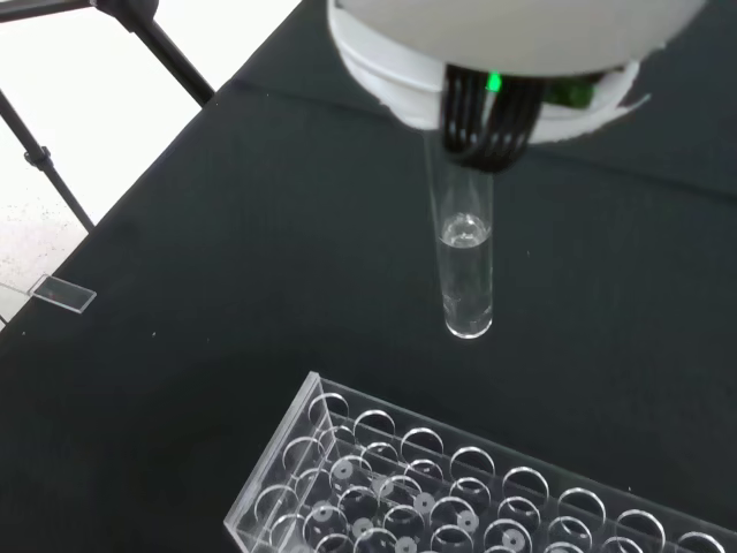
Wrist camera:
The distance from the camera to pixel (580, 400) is 398 mm.
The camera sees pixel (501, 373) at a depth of 414 mm.
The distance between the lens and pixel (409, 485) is 367 mm.
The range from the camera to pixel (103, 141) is 1726 mm.
